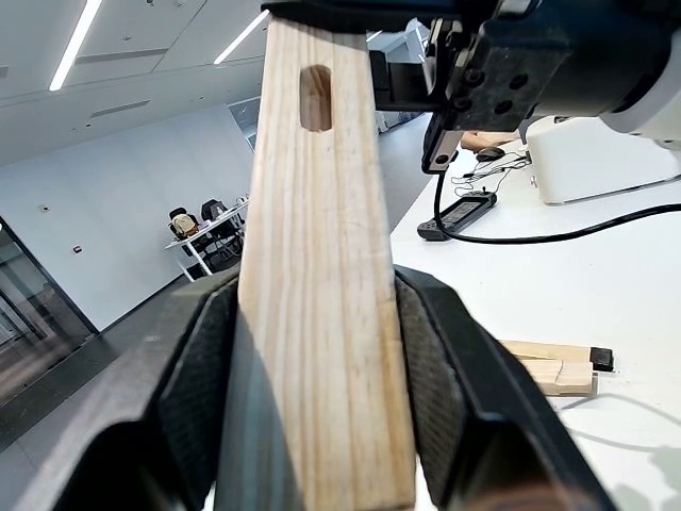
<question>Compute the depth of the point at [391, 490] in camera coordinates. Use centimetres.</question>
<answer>That's 6.2 cm.</answer>
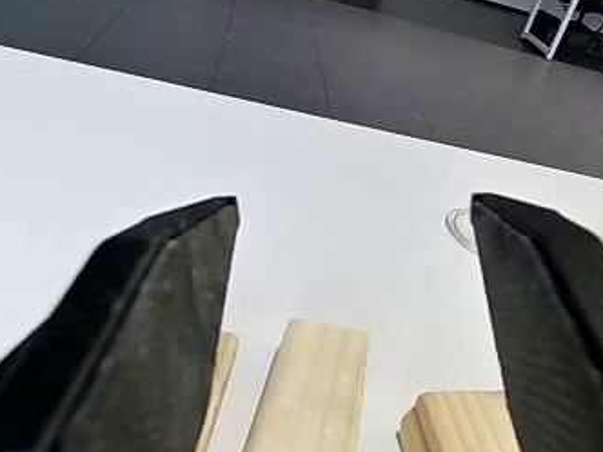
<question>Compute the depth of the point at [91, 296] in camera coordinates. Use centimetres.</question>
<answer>That's 6.9 cm.</answer>
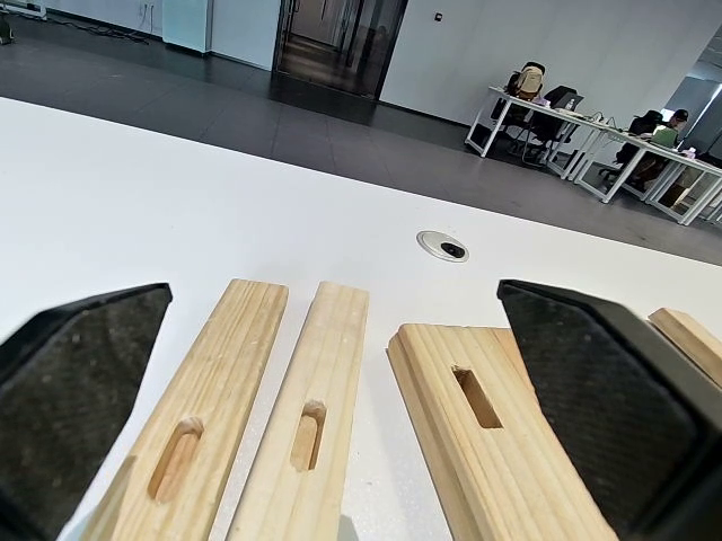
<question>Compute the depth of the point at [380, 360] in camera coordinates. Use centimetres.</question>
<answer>That's 22.6 cm.</answer>
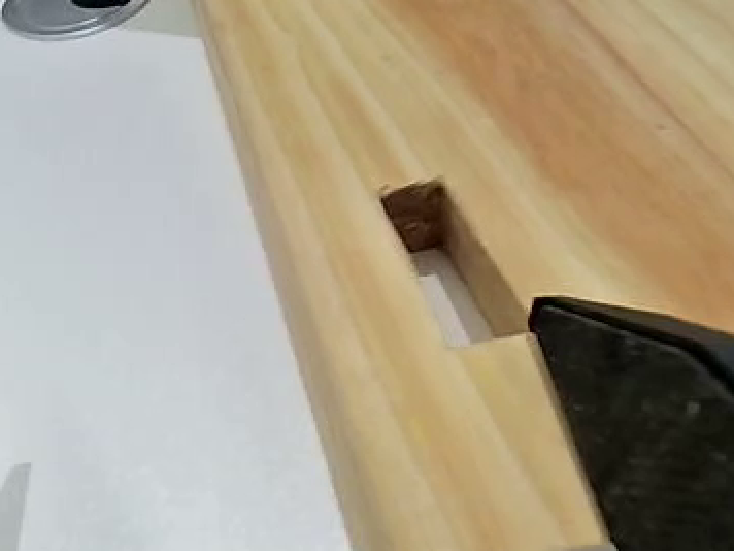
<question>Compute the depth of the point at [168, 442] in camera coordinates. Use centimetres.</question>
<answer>That's 12.0 cm.</answer>
